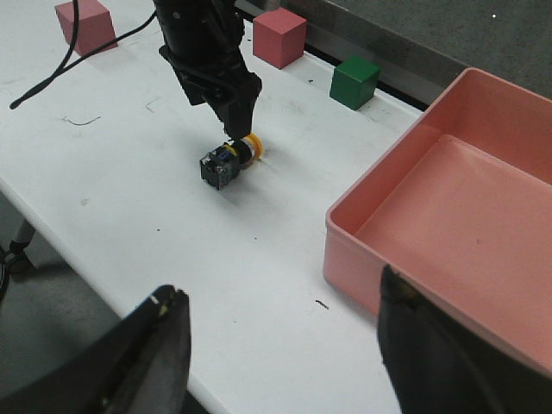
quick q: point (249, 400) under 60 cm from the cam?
Yes
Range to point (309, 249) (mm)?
463
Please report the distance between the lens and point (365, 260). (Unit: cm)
35.9
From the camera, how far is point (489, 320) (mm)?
418
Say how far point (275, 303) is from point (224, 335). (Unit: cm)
5.8
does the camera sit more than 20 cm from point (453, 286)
Yes
